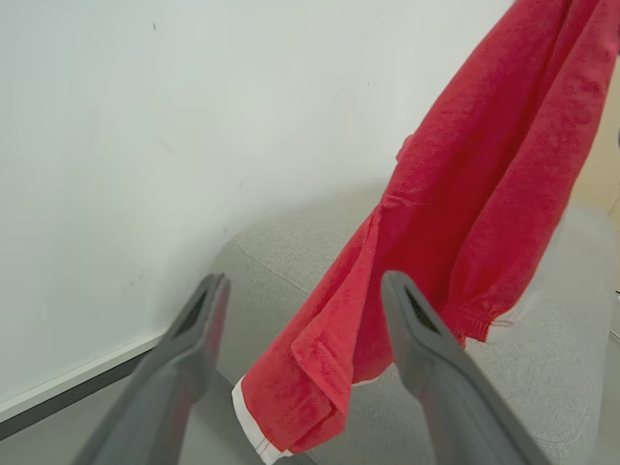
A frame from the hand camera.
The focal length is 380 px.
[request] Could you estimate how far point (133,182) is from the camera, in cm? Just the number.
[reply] 56.2
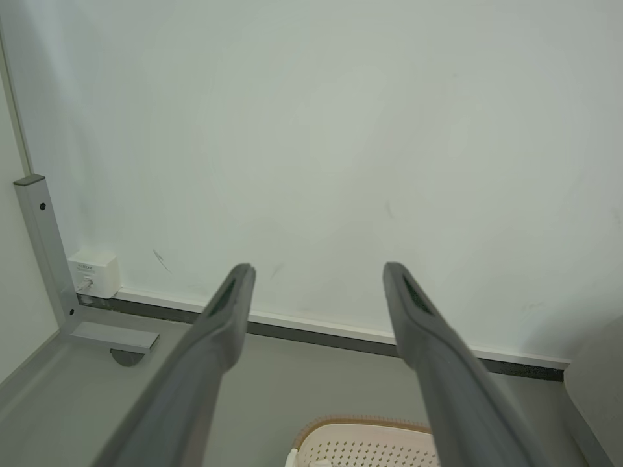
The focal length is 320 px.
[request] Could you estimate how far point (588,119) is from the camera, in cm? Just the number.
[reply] 51.4
